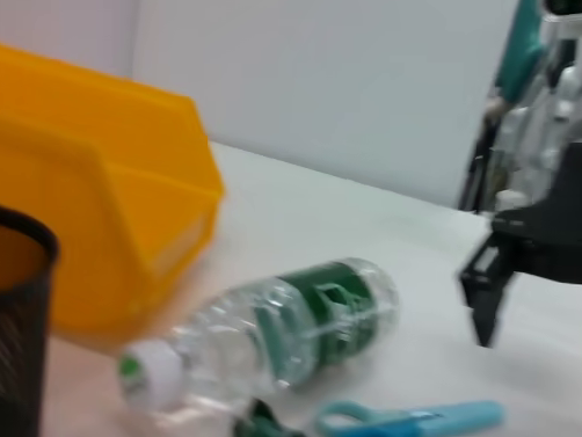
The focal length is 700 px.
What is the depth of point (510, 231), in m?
0.386
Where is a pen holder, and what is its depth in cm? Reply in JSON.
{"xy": [15, 247], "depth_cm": 30.8}
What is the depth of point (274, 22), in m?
0.777
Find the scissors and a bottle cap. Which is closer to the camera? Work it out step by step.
Scissors: at (388, 431), depth ≈ 37.5 cm
Bottle cap: at (152, 373), depth ≈ 32.7 cm
Comparison: 32.7 < 37.5
Closer to the camera: bottle cap
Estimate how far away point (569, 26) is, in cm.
44.6
